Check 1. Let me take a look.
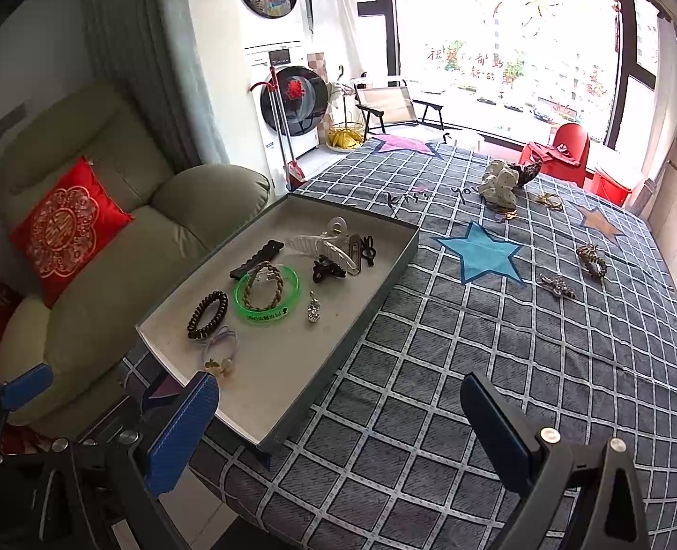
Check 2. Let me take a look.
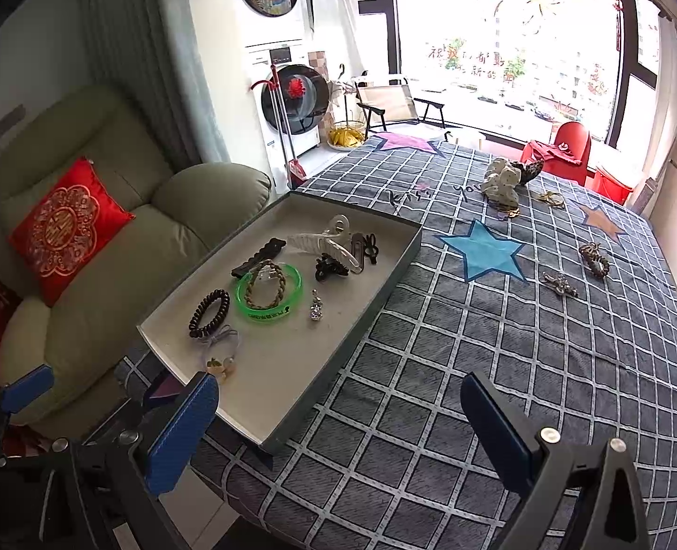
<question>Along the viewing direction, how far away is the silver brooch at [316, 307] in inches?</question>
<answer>11.7</answer>
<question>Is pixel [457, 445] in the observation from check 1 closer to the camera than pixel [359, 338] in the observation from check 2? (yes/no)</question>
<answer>Yes</answer>
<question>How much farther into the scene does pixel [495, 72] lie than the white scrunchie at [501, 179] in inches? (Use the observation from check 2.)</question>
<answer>42.4</answer>
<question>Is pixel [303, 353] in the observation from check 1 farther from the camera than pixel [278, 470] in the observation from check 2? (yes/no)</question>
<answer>Yes</answer>
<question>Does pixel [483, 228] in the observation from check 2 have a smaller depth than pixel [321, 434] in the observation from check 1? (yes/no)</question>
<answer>No</answer>
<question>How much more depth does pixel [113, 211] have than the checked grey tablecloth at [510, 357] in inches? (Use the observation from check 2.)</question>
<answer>18.1</answer>
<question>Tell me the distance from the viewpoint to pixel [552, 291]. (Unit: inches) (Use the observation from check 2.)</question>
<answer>11.4</answer>
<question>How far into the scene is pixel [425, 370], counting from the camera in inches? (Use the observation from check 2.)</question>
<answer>9.6</answer>
